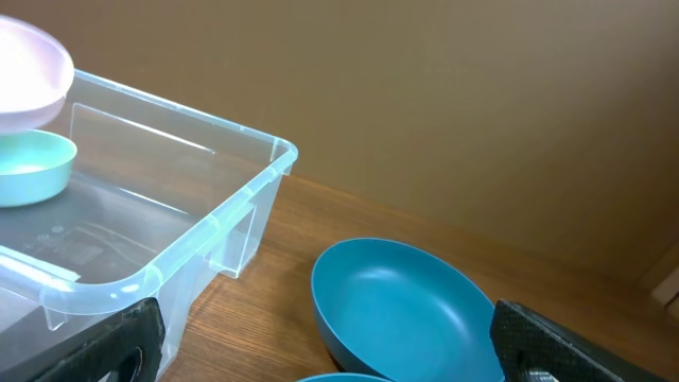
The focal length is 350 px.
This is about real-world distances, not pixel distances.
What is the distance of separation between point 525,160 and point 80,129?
64.6 cm

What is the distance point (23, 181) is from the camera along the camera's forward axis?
331 millimetres

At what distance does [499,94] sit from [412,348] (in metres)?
0.401

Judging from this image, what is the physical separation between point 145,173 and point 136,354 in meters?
0.395

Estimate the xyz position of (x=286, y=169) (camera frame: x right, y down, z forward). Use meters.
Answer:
(-0.047, -0.019, 0.326)

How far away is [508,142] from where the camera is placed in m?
0.557

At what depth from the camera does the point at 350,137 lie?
1.934 feet

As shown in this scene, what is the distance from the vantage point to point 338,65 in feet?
1.787

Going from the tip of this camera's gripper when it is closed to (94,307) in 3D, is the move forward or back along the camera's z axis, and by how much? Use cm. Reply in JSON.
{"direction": "forward", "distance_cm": 4.3}

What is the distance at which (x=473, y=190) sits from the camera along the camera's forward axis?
23.52 inches

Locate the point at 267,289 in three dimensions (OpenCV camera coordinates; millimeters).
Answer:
(-71, 104, 358)

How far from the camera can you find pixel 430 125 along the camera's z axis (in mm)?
564

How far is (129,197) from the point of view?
0.426m

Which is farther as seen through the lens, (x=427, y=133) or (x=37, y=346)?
(x=427, y=133)

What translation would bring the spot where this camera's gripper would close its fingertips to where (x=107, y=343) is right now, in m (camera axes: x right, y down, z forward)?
(-0.047, -0.003, -0.024)

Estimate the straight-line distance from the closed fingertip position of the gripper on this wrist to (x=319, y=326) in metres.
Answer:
0.208

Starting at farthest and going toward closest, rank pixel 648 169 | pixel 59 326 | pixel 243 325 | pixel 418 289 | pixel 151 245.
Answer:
pixel 648 169, pixel 418 289, pixel 151 245, pixel 243 325, pixel 59 326

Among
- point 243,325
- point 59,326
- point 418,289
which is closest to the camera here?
point 59,326

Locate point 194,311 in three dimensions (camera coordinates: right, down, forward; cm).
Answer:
(-12.7, 10.9, 30.6)

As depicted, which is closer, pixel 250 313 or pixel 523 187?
pixel 250 313

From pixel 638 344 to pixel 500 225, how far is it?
24.1cm

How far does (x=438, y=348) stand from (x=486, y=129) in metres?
0.359

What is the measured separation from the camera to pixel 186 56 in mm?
573

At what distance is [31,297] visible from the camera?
0.449 feet

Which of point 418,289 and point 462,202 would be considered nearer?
point 418,289

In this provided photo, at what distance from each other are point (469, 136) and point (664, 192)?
0.330 meters

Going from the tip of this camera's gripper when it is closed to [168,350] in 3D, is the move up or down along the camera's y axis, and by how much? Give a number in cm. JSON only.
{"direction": "down", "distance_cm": 8.0}
